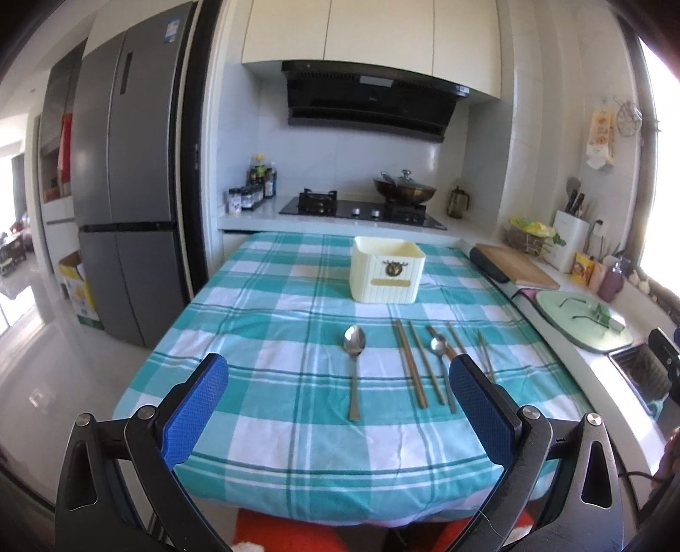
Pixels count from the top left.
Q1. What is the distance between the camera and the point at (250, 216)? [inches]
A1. 40.1 in

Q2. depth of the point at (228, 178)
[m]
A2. 1.054 m

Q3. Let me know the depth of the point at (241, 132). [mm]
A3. 1085 mm

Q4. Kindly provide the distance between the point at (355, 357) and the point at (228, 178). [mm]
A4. 996 mm

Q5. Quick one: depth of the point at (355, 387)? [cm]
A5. 39.4 cm

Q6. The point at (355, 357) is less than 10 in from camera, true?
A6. no

